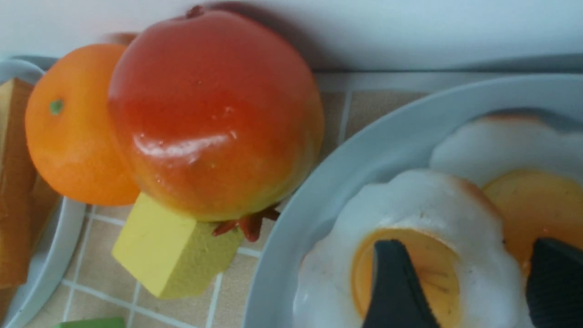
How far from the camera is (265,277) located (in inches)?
6.78

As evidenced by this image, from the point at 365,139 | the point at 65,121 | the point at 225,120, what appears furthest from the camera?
the point at 65,121

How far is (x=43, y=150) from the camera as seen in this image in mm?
189

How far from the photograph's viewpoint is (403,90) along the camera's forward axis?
17.0cm

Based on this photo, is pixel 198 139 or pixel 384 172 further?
pixel 384 172

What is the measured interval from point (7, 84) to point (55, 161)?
118 mm

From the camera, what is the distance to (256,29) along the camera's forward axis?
0.491 ft

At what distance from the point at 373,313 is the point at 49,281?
23.5cm

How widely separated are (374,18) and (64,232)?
0.209m

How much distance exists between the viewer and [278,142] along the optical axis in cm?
14.0

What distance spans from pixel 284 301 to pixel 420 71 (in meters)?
0.113

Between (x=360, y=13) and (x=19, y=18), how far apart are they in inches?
7.31

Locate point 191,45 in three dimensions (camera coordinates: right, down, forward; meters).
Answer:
(-0.033, -0.040, 0.140)

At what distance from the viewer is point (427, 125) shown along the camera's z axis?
0.155m

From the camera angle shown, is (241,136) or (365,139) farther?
(365,139)

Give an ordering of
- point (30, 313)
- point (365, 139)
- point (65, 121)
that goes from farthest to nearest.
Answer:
1. point (30, 313)
2. point (65, 121)
3. point (365, 139)

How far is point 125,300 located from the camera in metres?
0.236

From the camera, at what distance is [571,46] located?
136 mm

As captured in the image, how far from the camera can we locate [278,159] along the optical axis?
14.2 centimetres

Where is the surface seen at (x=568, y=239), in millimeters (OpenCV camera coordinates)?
(87, 24, 129)

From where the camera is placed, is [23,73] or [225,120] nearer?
[225,120]

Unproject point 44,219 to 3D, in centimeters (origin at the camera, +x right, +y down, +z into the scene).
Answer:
(-14.7, 3.3, 25.2)
